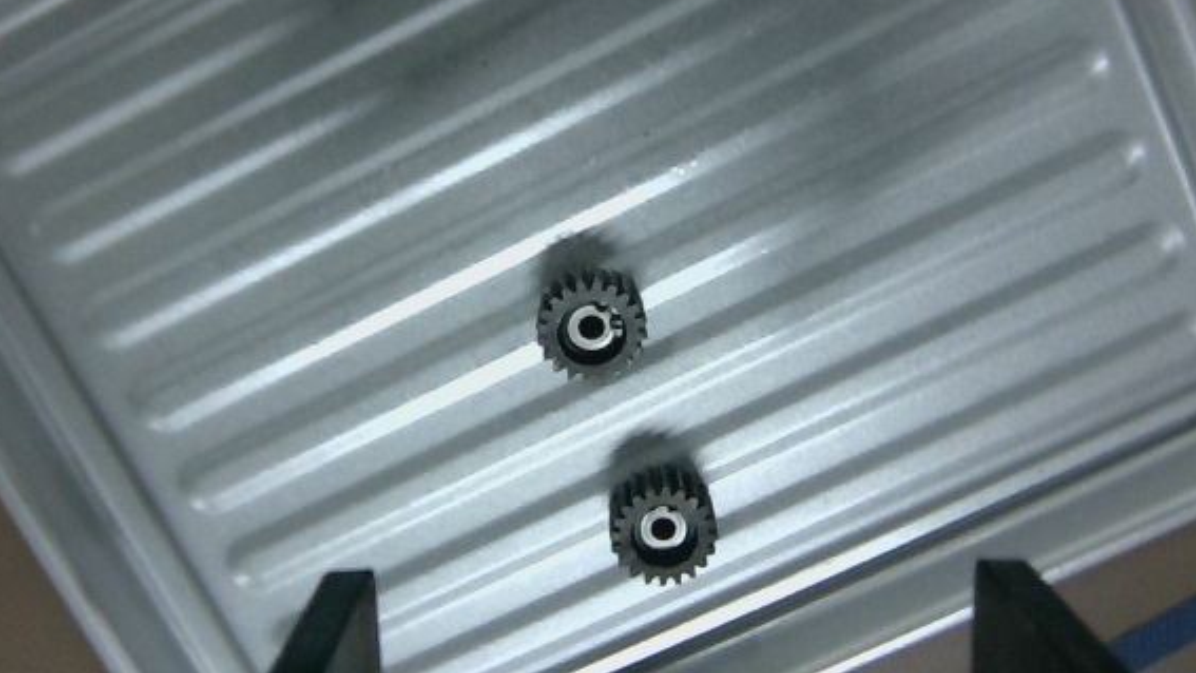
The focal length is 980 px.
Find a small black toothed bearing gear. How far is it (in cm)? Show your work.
Location: (665, 530)
Edges: (663, 465), (663, 583)
Apparent size = 583 − 465 = 118 px
True size ≈ 2.3 cm
Depth = focal length × true size ÷ apparent size = 980 × 2.3 ÷ 118 = 19.1 cm
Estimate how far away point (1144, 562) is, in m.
0.210
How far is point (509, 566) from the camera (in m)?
0.210
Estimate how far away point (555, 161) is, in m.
0.195
